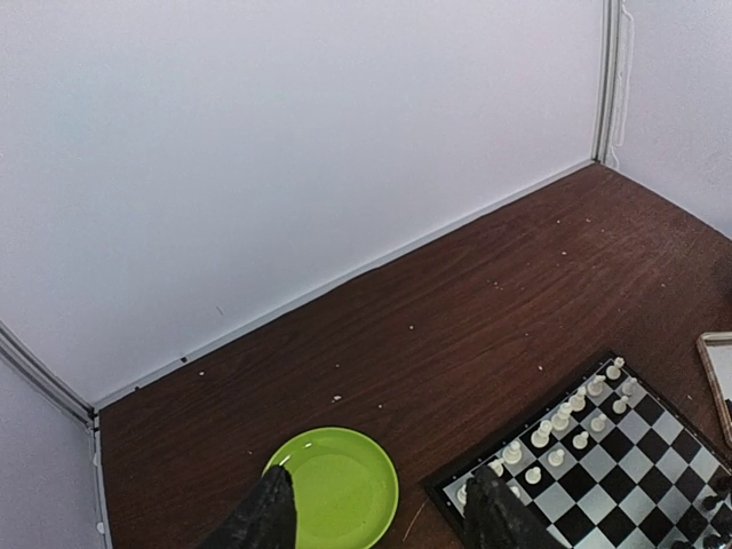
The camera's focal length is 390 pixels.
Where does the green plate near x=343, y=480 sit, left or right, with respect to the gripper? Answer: left
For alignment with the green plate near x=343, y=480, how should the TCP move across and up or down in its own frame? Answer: 3.8 cm left; 25.5 cm down
